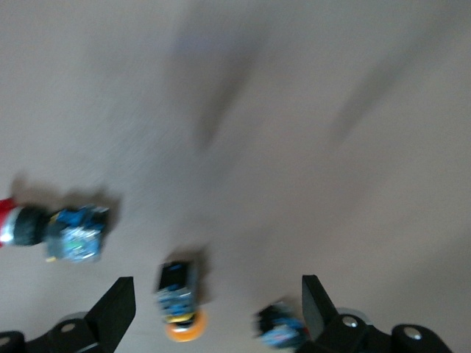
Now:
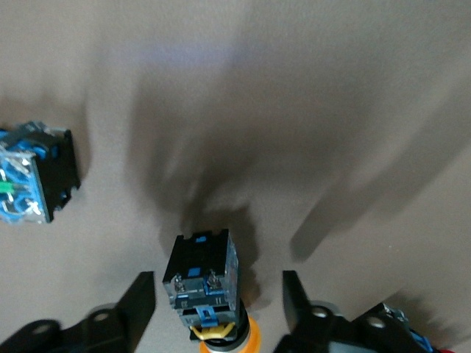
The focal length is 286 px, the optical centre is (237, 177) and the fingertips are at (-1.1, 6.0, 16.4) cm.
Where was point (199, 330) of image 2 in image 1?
[171, 316]
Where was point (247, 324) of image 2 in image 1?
[199, 313]
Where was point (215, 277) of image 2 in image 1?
[183, 288]
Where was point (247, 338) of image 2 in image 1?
[198, 320]
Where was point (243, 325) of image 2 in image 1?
[196, 313]
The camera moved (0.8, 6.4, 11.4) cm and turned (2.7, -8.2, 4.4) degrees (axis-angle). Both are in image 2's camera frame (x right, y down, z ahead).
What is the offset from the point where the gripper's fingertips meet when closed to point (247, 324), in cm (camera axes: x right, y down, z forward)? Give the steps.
In image 1: (199, 313)
Lens distortion: small
Without the rotation = (199, 313) rotated by (-2.7, 8.2, -4.4) degrees = (251, 330)
Disparity in y = 330 − 324 = 6 px, too small to triangulate
Estimated depth ≈ 16.5 cm
Right of the camera = (x − centre x) × depth / focal length = (247 − 237) × 16.5 / 286 = 0.6 cm
Down from the camera = (y − centre y) × depth / focal length = (324 − 177) × 16.5 / 286 = 8.5 cm
From the fingertips = (right, down, depth) − fingertips = (0.6, 8.5, 16.5) − (-1.1, 6.0, 16.4) = (1.7, 2.5, 0.1) cm
If I closed now, would that point be between the fingertips? no
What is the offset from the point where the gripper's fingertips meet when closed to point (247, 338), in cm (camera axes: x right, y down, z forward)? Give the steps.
In image 1: (198, 320)
Lens distortion: small
Without the rotation = (198, 320) rotated by (-2.7, 8.2, -4.4) degrees = (250, 337)
Disparity in x = 250 − 247 = 3 px, too small to triangulate
Estimated depth ≈ 16.6 cm
Right of the camera ≈ 0.6 cm
Down from the camera ≈ 9.5 cm
From the fingertips = (right, down, depth) − fingertips = (0.6, 9.5, 16.6) − (-1.1, 6.0, 16.4) = (1.7, 3.5, 0.2) cm
If I closed now, would that point be between the fingertips? no
